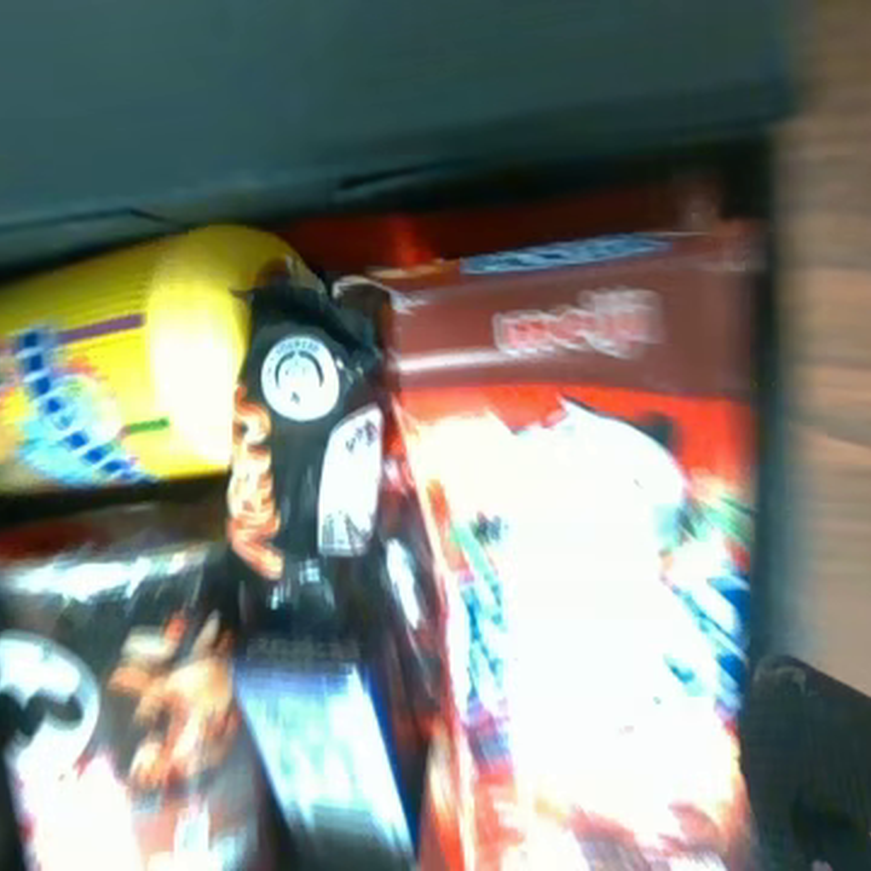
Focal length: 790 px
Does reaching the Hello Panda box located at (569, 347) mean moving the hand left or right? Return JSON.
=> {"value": "right"}
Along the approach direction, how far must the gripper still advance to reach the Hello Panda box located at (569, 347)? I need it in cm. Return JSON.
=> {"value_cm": 4.9}
